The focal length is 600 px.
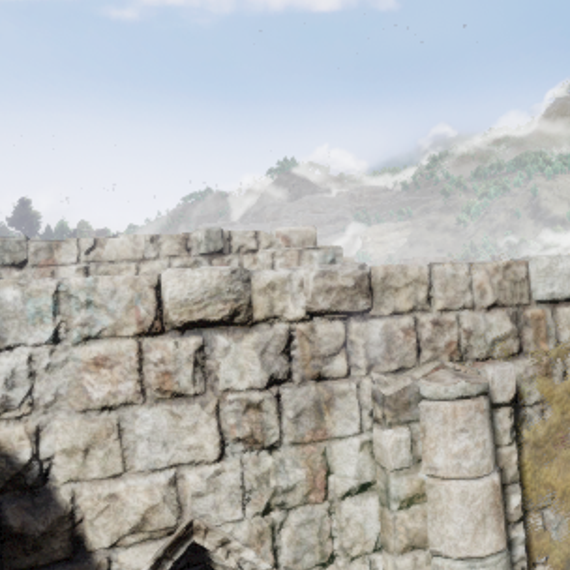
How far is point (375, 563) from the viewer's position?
5.01 meters

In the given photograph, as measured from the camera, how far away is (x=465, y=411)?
4.76 meters

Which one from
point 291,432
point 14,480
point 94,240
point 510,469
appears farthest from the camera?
point 94,240

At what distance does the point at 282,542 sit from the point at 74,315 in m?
2.28

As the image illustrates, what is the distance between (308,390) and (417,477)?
1135mm

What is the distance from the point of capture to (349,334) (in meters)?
5.03

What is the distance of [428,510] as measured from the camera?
193 inches

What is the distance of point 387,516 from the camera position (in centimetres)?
490

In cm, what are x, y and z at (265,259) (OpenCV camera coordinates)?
(-23, -40, 887)

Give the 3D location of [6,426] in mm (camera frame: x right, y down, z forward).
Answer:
(-1746, 886, 4284)

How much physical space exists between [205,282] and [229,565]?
212 centimetres

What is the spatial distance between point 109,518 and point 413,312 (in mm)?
2763

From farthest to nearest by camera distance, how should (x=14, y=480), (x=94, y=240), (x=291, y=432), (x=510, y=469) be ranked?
1. (x=94, y=240)
2. (x=510, y=469)
3. (x=291, y=432)
4. (x=14, y=480)

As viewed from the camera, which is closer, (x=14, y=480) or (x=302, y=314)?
(x=14, y=480)

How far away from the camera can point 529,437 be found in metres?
5.52

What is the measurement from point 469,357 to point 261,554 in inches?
93.0

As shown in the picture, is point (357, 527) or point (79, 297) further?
point (357, 527)

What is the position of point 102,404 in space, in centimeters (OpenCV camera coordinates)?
(-121, 79, 445)

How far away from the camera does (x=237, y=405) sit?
4729mm

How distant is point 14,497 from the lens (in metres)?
4.29

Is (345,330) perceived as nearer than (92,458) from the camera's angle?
No

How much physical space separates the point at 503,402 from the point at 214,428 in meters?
2.48

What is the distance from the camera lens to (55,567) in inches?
171
